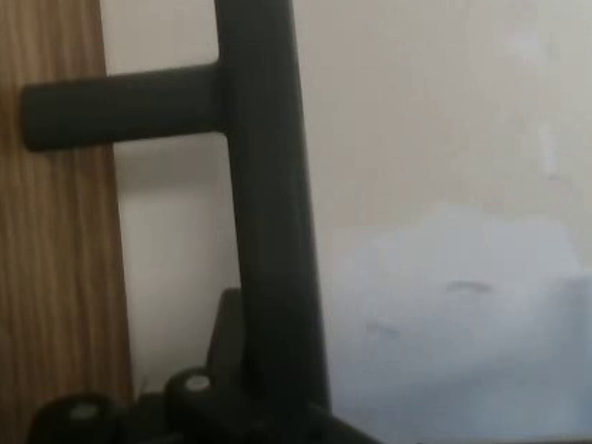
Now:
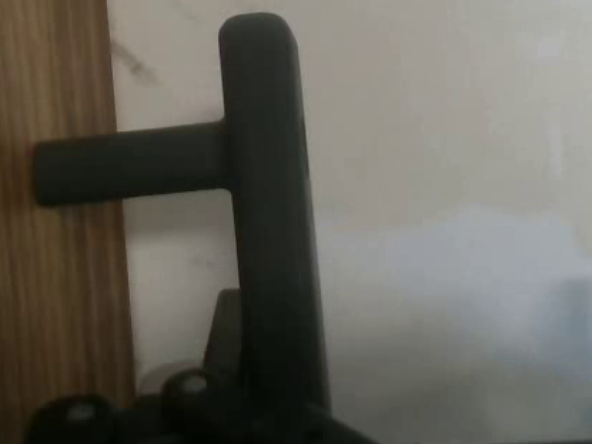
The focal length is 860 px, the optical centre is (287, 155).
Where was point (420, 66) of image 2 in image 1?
out of view
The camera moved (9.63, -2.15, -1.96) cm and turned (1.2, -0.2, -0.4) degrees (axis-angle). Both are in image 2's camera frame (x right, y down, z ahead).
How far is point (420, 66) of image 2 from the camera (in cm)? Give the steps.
Same point in image 1: out of view, so can't triangulate
Depth by eye ≈ 22.6 cm
